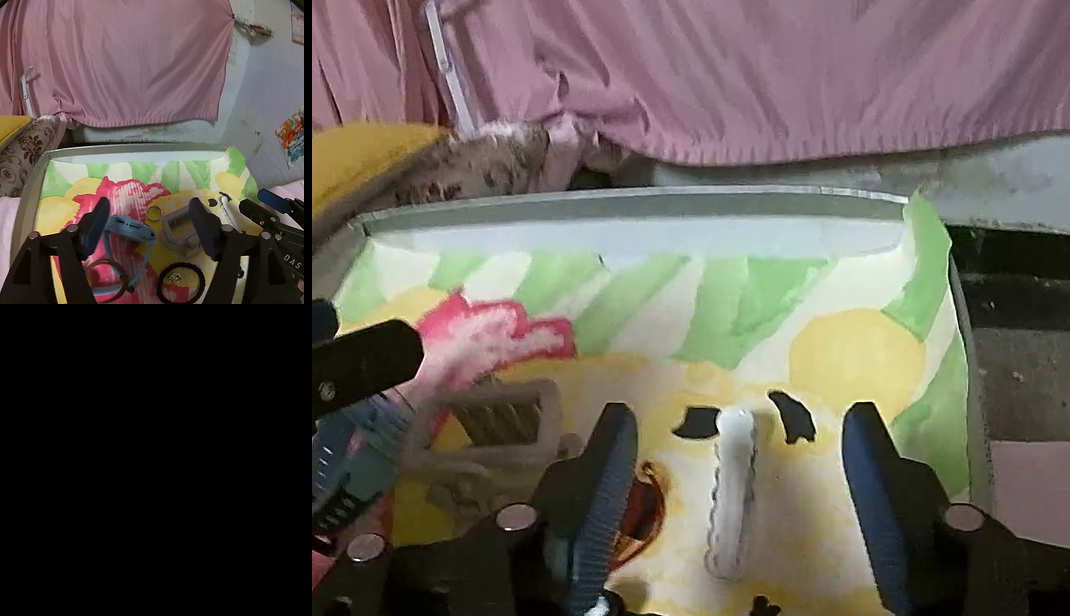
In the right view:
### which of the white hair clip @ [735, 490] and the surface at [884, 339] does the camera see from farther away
The surface at [884, 339]

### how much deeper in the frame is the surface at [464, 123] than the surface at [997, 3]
Around 19 in

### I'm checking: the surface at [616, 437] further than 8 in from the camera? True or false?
False

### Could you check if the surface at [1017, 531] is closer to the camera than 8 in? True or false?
True

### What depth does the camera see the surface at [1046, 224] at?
Around 39 in

